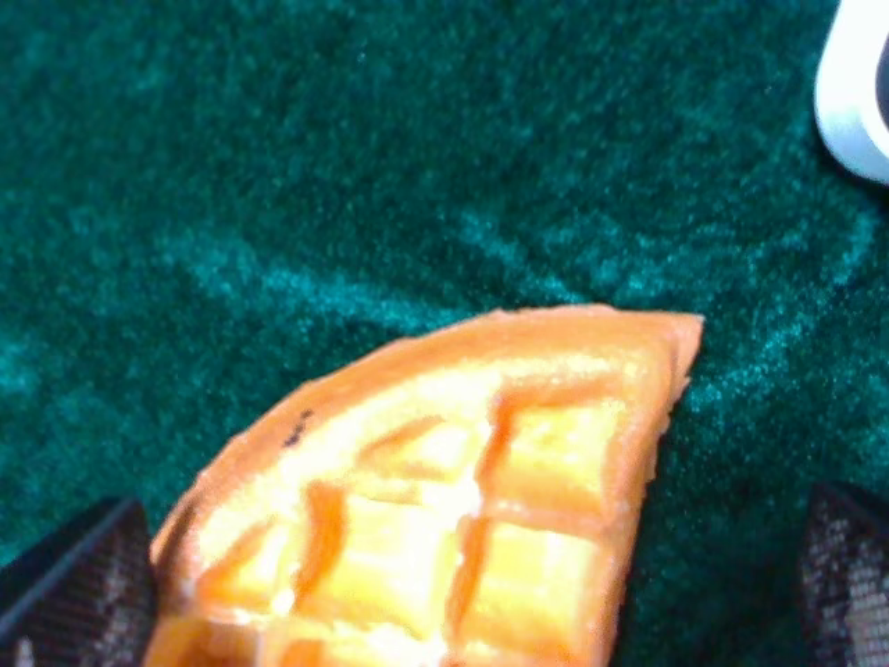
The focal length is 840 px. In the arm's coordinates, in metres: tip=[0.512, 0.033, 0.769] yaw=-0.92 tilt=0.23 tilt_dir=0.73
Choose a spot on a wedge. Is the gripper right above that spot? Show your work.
Wedge: pixel (459, 487)
Spot straight below the gripper: (464, 545)
Gap right in the image ≈ -0.001 m
Gap up in the image ≈ 0.008 m
Image right, in the arm's axes = (cos(yaw), sin(yaw)) = (cos(-0.92), sin(-0.92)) = (0.606, -0.796)
Image up, in the arm's axes = (-sin(yaw), cos(yaw)) = (0.796, 0.606)
Move = gap right × image right + gap up × image up = -0.001 × (0.606, -0.796) + 0.008 × (0.796, 0.606) = (0.006, 0.006) m
Goal = tip + move = (0.512, 0.033) + (0.006, 0.006) = (0.518, 0.039) m
Length of the move = √(0.006² + 0.006²) = 0.008 m
Lined up (within 0.02 m)? 0.008 < 0.02, so yes
